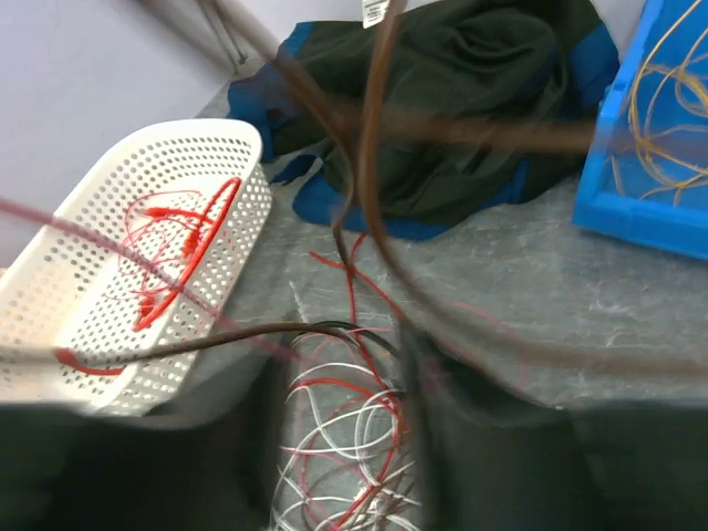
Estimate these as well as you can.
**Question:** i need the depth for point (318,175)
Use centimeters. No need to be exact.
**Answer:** About 45cm.

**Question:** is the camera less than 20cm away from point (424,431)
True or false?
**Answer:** True

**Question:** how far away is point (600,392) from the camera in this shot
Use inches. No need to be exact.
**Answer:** 12in.

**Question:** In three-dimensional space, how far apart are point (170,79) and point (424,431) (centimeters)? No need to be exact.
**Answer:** Just about 79cm.

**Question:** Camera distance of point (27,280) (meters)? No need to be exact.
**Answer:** Depth: 0.47m.

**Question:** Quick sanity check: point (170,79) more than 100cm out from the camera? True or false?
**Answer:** False

